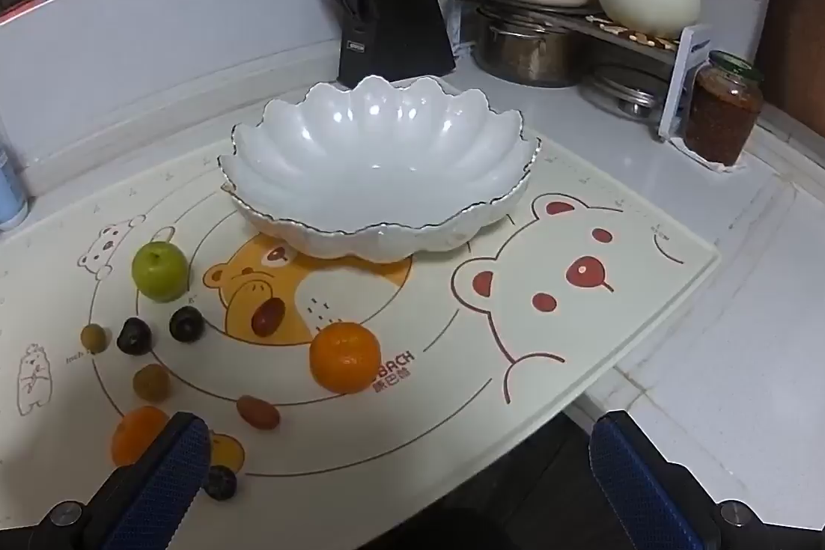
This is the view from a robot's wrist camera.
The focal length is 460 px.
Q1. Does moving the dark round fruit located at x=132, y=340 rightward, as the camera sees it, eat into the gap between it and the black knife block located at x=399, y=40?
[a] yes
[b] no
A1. a

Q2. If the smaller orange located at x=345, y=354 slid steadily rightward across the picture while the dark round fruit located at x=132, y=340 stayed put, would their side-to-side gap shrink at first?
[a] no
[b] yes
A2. a

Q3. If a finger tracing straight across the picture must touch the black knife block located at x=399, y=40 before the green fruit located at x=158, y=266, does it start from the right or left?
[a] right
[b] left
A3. a

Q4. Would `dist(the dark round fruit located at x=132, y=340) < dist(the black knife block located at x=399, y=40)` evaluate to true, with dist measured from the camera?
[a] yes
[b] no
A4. a

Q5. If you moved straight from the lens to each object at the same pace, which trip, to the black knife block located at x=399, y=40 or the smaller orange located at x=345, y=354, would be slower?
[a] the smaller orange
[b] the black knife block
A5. b

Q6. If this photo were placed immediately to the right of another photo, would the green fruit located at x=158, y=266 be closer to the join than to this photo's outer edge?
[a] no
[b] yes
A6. b

